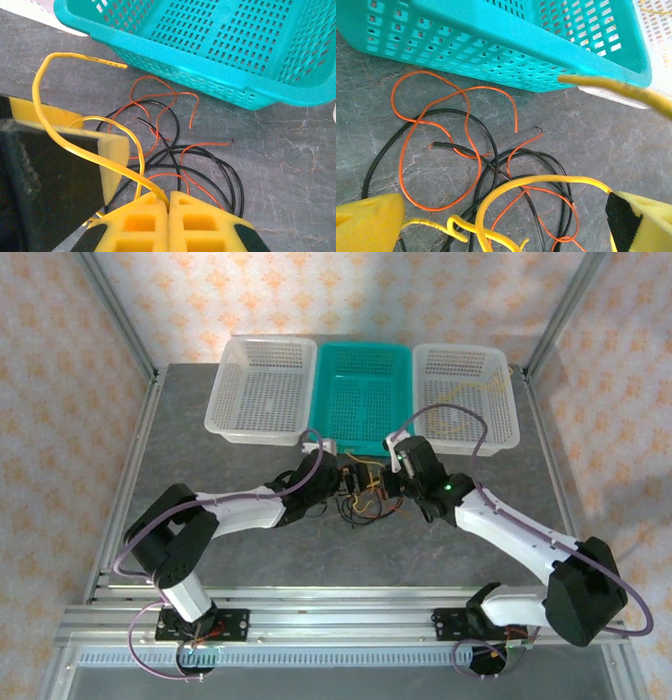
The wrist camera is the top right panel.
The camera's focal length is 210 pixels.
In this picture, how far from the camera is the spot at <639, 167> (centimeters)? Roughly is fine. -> It's 34 centimeters away.
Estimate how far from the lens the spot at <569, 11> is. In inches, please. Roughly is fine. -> Close to 9 inches.
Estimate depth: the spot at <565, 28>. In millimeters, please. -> 242 millimeters from the camera.
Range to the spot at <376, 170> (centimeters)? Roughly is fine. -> Around 14 centimeters.
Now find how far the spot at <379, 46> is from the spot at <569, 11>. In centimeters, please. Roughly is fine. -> It's about 21 centimeters.
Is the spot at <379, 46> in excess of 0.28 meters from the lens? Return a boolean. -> false
